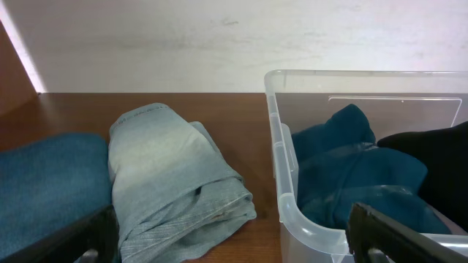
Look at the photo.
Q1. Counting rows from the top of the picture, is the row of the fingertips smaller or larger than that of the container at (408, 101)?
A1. Larger.

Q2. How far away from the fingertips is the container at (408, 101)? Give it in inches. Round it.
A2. 15 in.

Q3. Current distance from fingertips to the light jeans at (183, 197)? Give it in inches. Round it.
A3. 7 in.

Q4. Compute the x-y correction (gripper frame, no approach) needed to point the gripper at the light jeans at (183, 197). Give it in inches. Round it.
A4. 2 in left; 4 in down.

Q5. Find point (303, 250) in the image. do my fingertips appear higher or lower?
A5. Higher.

